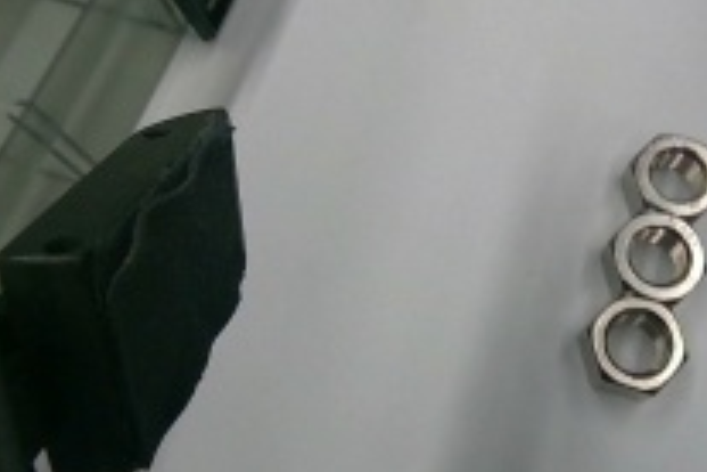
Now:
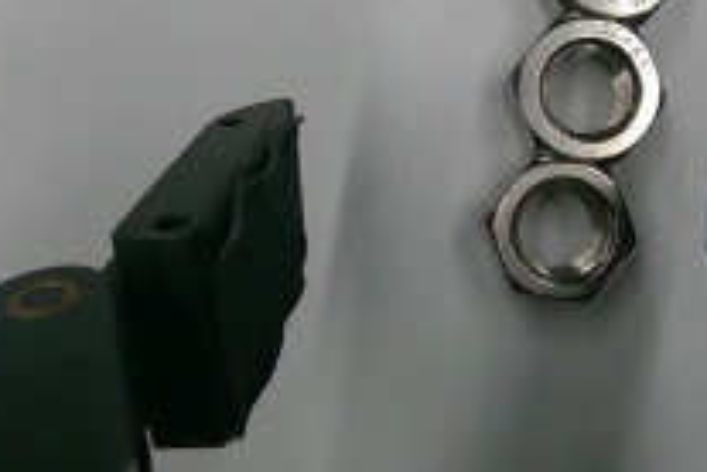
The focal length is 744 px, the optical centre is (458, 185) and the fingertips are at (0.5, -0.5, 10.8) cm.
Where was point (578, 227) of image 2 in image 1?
[649, 345]
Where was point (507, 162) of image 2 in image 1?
[600, 300]
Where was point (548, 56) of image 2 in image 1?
[633, 233]
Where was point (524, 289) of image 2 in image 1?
[610, 378]
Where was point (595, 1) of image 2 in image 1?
[664, 203]
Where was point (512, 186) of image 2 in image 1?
[606, 309]
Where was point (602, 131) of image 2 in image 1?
[667, 282]
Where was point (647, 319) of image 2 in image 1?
[695, 421]
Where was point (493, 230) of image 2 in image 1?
[591, 338]
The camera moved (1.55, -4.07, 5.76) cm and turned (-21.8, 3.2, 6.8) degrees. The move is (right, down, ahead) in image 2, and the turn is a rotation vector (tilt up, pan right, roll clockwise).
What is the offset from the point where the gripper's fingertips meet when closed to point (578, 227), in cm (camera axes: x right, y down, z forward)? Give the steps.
In image 1: (649, 345)
Lens distortion: small
With the camera's turn undone = (649, 345) rotated by (21.8, -3.2, -6.8) degrees = (605, 38)
Parallax in y = 38 − 227 = -189 px
Pixels from centre = 38 − 185 = -147 px
Depth = (focal length × move down − pixels from centre × move ahead) / parallax = (744 × (-4.07) − (-147) × 5.76) / (-189) = (-3028.08 − (-846.72)) / (-189) = -2181.36 / (-189) = 11.5 cm
Right of the camera = (x − centre x) × depth / focal length = (578 − 458) × 11.5 / 744 = 1.9 cm
Down from the camera = (y − centre y) × depth / focal length = (227 − 185) × 11.5 / 744 = 0.6 cm
From the fingertips = (right, down, depth) − fingertips = (1.9, 0.6, 11.5) − (0.5, -0.5, 10.8) = (1.4, 1.1, 0.7) cm
Between the fingers? maybe
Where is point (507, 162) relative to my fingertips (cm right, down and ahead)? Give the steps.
In image 1: (600, 300)
Lens distortion: small
With the camera's turn undone = (600, 300) rotated by (21.8, -3.2, -6.8) degrees = (555, -2)
Parallax in y = -2 − 162 = -164 px
Pixels from centre = -2 − 185 = -187 px
Depth = (focal length × move down − pixels from centre × move ahead) / parallax = (744 × (-4.07) − (-187) × 5.76) / (-164) = (-3028.08 − (-1077.12)) / (-164) = -1950.96 / (-164) = 11.9 cm
Right of the camera = (x − centre x) × depth / focal length = (507 − 458) × 11.9 / 744 = 0.8 cm
Down from the camera = (y − centre y) × depth / focal length = (162 − 185) × 11.9 / 744 = -0.4 cm
From the fingertips = (right, down, depth) − fingertips = (0.8, -0.4, 11.9) − (0.5, -0.5, 10.8) = (0.3, 0.1, 1.1) cm
Between the fingers? maybe
